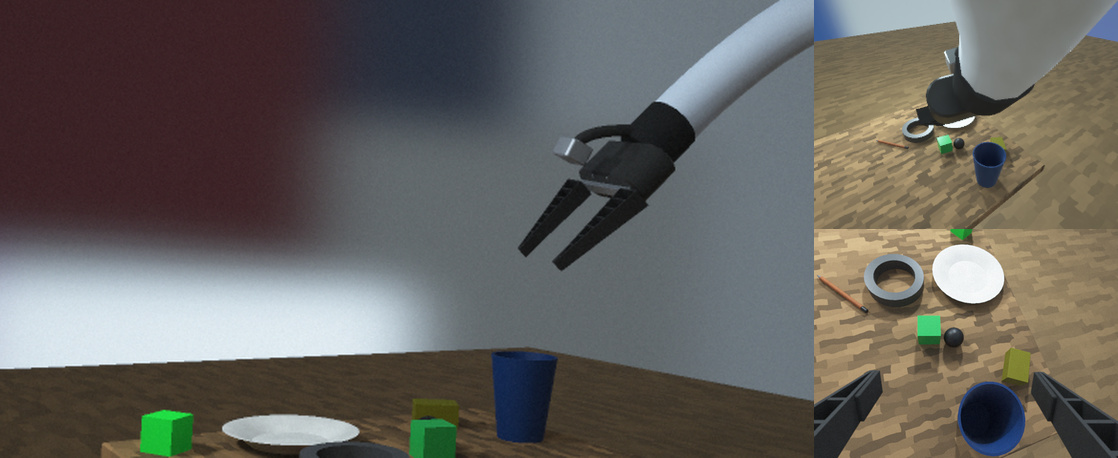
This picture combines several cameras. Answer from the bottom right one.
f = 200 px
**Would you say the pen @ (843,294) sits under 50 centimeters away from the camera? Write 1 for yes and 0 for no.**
1

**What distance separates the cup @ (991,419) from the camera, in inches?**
12.5 inches.

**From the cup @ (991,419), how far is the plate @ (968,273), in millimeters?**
298 millimeters.

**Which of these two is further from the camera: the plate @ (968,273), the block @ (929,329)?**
The plate.

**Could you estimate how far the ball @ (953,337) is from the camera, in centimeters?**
33.2 centimeters.

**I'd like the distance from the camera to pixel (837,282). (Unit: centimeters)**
37.2 centimeters.

